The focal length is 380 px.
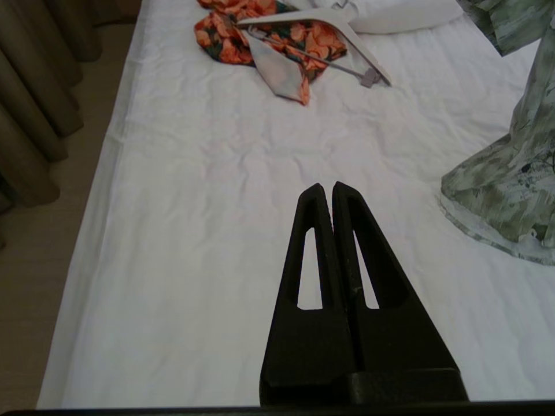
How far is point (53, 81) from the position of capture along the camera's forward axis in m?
1.488

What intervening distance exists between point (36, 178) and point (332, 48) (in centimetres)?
108.4

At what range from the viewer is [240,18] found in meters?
1.012

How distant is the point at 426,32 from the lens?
105.6 cm

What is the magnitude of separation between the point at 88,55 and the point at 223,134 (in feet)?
4.604

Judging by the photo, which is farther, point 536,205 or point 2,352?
point 2,352

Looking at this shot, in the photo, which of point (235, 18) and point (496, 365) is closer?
point (496, 365)

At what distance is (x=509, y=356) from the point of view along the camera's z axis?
0.557 metres

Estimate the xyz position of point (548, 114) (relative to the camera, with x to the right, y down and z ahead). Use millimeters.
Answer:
(389, -134, 516)

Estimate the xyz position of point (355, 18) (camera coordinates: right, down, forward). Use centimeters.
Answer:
(20.5, -49.9, 97.9)

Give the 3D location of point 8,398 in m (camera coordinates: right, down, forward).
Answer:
(-0.768, 0.546, 1.086)

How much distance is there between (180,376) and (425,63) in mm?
936

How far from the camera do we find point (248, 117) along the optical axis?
862 millimetres

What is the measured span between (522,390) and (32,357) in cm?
127.8

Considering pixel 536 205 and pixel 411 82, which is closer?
pixel 536 205

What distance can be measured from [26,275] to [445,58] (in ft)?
4.859

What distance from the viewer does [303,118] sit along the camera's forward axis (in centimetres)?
86.5

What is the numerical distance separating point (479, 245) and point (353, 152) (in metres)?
0.312

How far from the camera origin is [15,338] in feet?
3.863

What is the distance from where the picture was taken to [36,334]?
3.880 ft

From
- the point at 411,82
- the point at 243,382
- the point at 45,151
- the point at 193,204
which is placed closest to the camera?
the point at 243,382

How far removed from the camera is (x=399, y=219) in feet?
2.301

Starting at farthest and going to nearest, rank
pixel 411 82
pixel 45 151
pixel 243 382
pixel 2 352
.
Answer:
1. pixel 45 151
2. pixel 2 352
3. pixel 411 82
4. pixel 243 382
